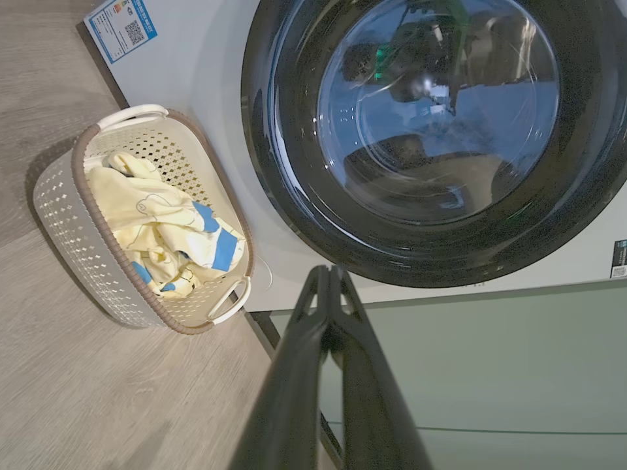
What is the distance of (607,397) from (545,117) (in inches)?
21.43

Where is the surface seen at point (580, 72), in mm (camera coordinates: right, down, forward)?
(296, -181, 323)

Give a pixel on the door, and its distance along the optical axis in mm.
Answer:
(456,136), 424 mm

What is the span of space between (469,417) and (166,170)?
804 millimetres

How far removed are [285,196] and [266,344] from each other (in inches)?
18.88

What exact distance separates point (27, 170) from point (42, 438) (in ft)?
1.11

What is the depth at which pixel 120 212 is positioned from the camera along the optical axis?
1.366 ft

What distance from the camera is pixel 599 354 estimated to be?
0.50 metres

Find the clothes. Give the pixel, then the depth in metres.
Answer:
(168, 235), 0.432 metres

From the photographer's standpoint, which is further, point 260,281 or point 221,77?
point 260,281

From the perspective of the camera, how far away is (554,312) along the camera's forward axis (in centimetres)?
48.8

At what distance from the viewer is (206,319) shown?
1.525 feet

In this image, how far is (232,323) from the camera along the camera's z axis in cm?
72.2

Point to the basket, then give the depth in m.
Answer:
(108, 261), 0.380 m

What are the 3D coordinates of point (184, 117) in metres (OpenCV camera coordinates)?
(-0.193, -0.175, 0.479)

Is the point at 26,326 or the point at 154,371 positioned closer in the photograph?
the point at 26,326

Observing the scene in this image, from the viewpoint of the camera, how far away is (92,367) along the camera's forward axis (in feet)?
1.49

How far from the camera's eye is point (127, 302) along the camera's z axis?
41.8 cm

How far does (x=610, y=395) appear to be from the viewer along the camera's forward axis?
53.9cm
